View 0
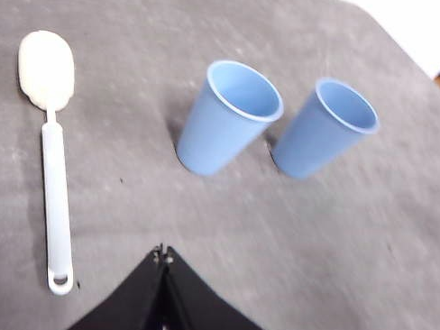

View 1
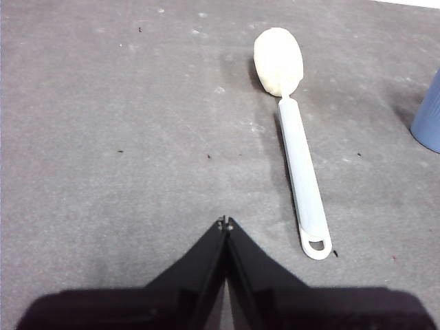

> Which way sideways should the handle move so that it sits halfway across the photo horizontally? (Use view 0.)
right
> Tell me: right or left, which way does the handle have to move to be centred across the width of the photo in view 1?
left
